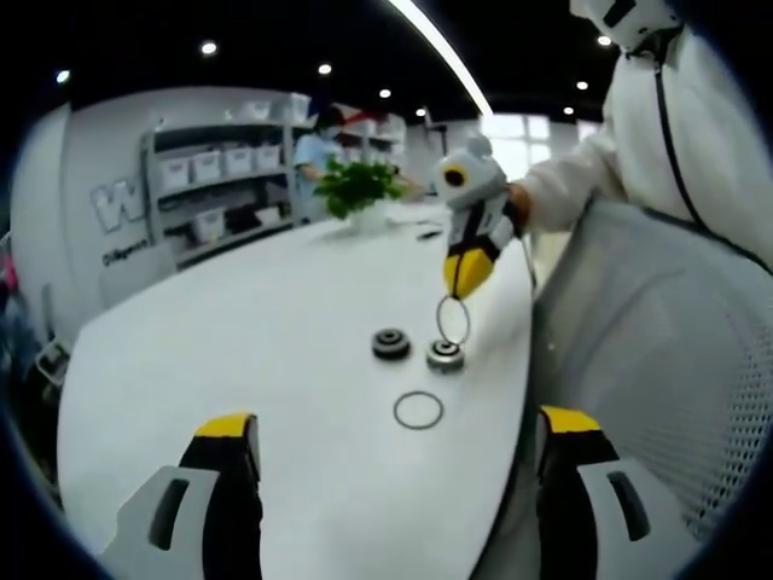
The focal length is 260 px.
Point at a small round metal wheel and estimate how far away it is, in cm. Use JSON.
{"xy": [390, 344], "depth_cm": 27.9}
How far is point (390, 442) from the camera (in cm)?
18.2
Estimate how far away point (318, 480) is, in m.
0.149
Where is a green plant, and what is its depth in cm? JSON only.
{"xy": [353, 186], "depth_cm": 87.5}
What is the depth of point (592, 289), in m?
0.233
